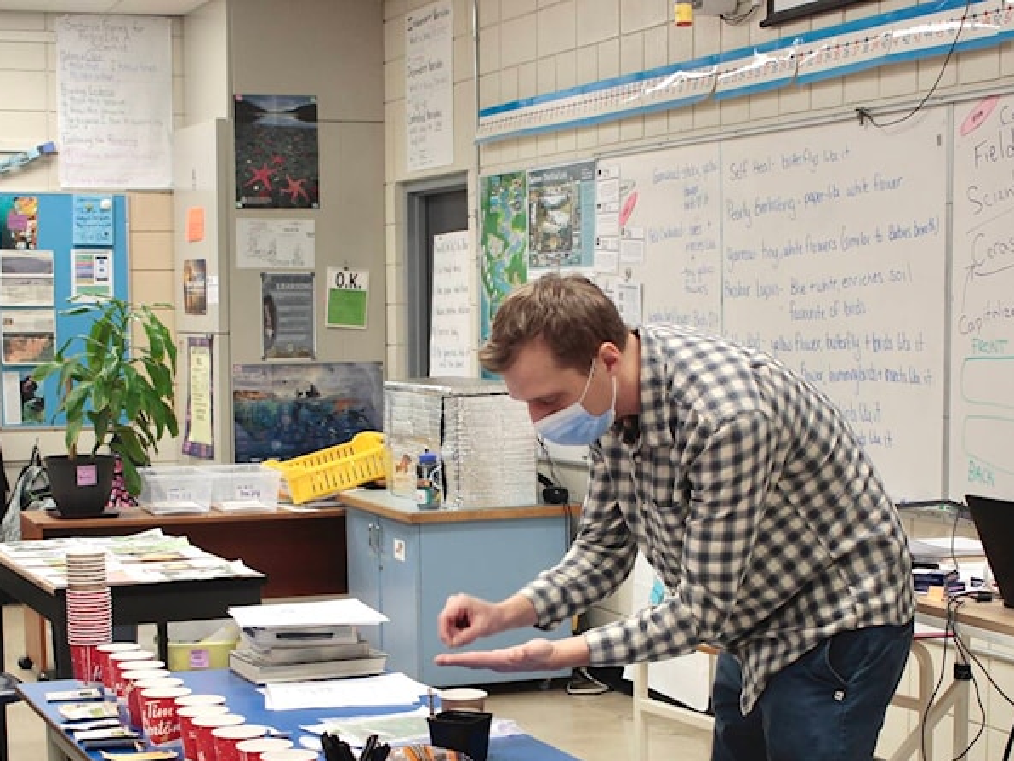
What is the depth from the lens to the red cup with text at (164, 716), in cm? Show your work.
Edge pixels: (170, 678), (169, 743)
True span parallel to the image plane ≈ 11.3 cm
Span in pixels = sqrt((170 - 169)^2 + (743 - 678)^2) = 65 px
Focal length ≈ 1750 px
Distance from the camera = focal length * true span / span in pixels = 1750 * 11.3 / 65 = 304.2 cm
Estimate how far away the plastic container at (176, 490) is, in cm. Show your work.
Edge pixels: (140, 490), (212, 490)
True span parallel to the image plane ≈ 29.0 cm
Span in pixels = 212 - 140 = 72 px
Distance from the camera = focal length * true span / span in pixels = 1750 * 29.0 / 72 = 704.9 cm
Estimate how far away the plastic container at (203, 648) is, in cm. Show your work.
Edge pixels: (168, 646), (238, 642)
True span parallel to the image plane ≈ 21.5 cm
Span in pixels = sqrt((238 - 168)^2 + (646 - 642)^2) = 70 px
Distance from the camera = focal length * true span / span in pixels = 1750 * 21.5 / 70 = 537.5 cm
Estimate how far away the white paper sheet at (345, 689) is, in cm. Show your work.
Edge pixels: (264, 694), (427, 688)
True span parallel to the image plane ≈ 31.3 cm
Span in pixels = sqrt((427 - 264)^2 + (694 - 688)^2) = 163 px
Distance from the camera = focal length * true span / span in pixels = 1750 * 31.3 / 163 = 336.0 cm
